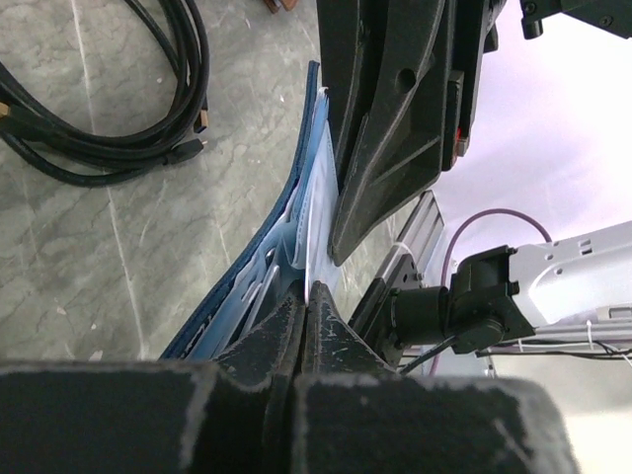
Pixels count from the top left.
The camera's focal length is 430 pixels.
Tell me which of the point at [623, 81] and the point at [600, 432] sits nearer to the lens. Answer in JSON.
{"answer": "point at [623, 81]"}
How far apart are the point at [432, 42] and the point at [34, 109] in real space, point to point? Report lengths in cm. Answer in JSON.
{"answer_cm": 17.7}
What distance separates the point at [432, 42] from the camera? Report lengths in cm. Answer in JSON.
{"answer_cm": 16.2}
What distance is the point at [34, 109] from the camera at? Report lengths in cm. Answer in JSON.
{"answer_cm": 19.7}
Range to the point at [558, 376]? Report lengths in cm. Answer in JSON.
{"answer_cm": 96.3}
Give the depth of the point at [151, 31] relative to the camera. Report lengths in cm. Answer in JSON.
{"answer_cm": 27.6}
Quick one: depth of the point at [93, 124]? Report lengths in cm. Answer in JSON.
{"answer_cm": 23.2}
